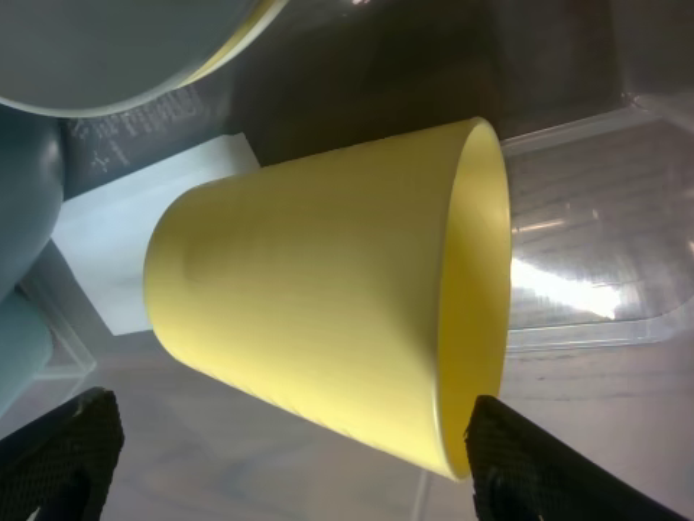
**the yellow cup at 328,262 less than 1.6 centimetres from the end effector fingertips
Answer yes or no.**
No.

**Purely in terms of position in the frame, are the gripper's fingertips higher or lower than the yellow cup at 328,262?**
Lower.

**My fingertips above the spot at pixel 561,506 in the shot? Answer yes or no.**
Yes.

